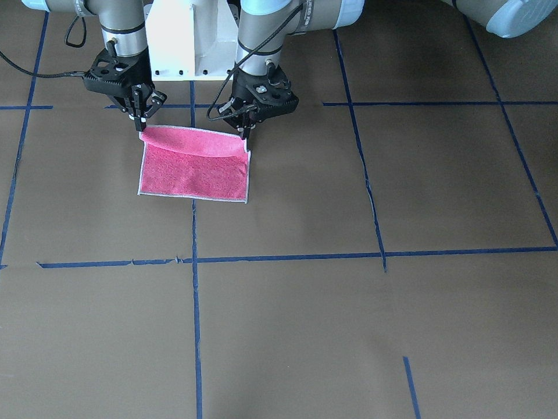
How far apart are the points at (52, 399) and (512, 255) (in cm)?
97.7
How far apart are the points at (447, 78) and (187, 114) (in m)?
0.702
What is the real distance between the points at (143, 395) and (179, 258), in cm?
26.4
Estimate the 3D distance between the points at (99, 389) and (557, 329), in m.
0.908
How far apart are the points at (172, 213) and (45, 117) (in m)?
0.402
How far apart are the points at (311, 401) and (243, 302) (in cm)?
21.8
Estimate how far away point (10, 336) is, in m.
0.757
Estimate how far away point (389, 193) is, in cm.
92.0
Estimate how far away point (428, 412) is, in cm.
73.1
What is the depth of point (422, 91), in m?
1.051
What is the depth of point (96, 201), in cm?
88.0
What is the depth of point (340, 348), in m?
0.776
